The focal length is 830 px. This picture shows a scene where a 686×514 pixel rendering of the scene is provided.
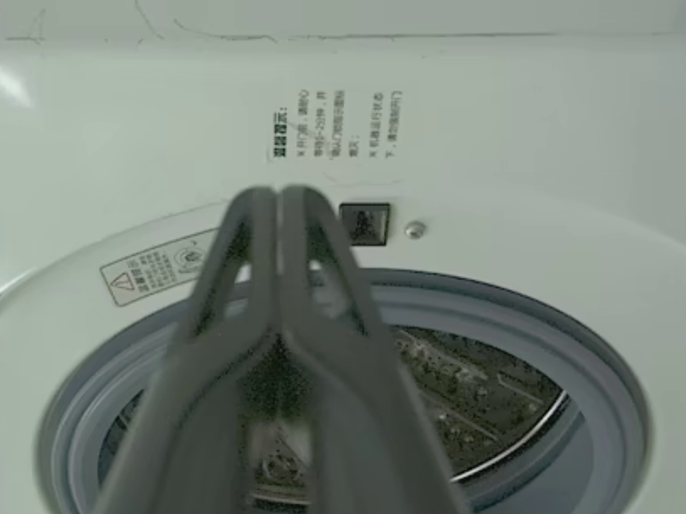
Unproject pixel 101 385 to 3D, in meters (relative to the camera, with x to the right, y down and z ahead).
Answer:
(-0.122, 0.063, 0.417)

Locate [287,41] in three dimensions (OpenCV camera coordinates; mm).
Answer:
(-19, -73, 276)

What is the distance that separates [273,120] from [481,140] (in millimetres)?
76

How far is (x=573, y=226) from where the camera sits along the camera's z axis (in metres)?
0.366

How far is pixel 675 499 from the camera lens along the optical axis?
524 mm

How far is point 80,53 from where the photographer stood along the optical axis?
27.1 centimetres

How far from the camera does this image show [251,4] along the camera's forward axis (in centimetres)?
29.1

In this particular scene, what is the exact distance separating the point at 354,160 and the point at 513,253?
102 mm

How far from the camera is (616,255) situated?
0.380m

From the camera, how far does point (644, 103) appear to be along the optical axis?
0.303 m

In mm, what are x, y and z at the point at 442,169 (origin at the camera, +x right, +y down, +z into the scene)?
(36, -34, 314)

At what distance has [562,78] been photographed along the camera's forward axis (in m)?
0.293

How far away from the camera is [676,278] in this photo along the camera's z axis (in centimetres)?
39.3

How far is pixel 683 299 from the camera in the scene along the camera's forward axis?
40.2 centimetres
